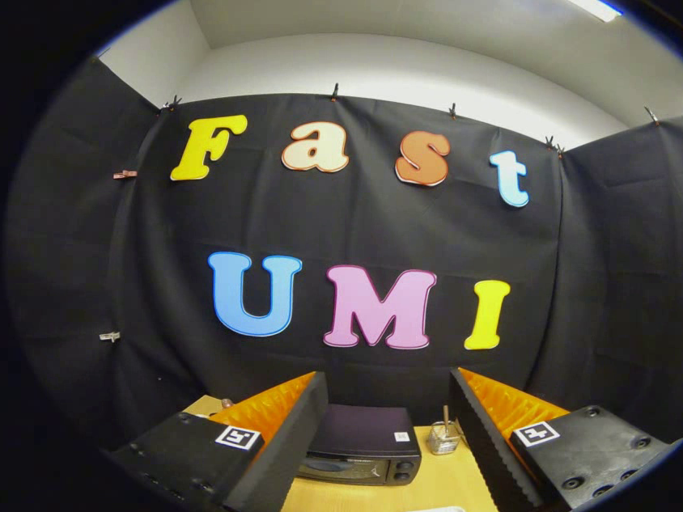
Q: Point 422,148 is how far from point 311,228 in inches? Reply in plain English.
A: The real-world distance between point 311,228 and point 422,148 is approximately 19.1 inches.
Q: What's the range from the camera to point 387,90 in inches? Reply in plain English.
A: The distance between the camera and point 387,90 comes out to 33.2 inches.
Q: Estimate the distance between the camera and point 529,359. Report lengths in inches. Reply in plain English.
A: The depth of point 529,359 is 30.4 inches.
Q: I want to know how far point 387,90 is from point 290,197. Report lengths in inches. Reply in plain English.
A: The real-world distance between point 387,90 and point 290,197 is approximately 25.5 inches.
